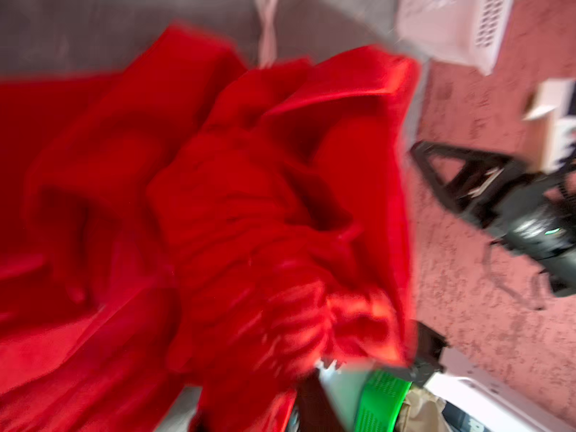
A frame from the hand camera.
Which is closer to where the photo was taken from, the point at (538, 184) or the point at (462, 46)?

point at (538, 184)

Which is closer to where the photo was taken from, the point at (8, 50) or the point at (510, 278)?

point at (8, 50)

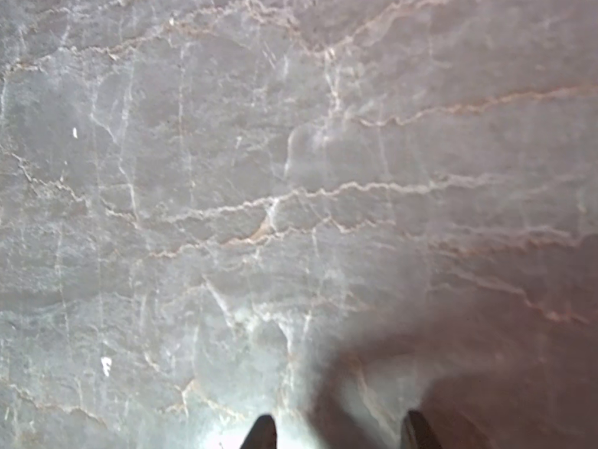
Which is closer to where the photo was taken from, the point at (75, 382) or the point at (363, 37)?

point at (363, 37)

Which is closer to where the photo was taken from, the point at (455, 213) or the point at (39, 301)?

point at (455, 213)

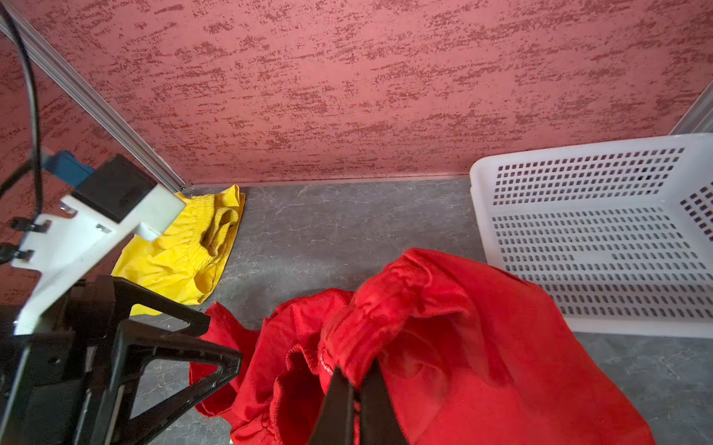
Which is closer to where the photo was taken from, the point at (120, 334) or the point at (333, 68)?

point at (120, 334)

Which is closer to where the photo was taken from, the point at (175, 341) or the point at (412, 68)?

point at (175, 341)

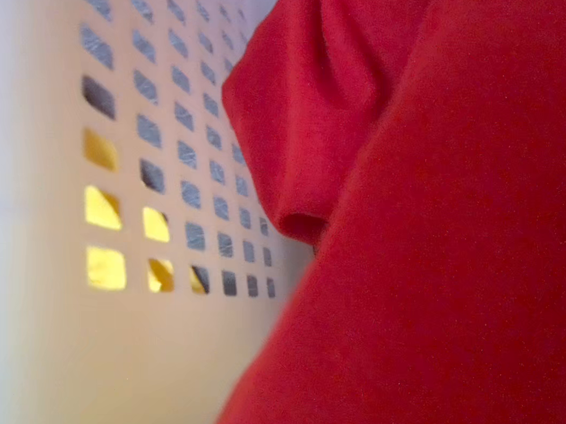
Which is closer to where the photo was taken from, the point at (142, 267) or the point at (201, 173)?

point at (142, 267)

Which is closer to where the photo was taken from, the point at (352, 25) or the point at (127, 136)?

point at (127, 136)

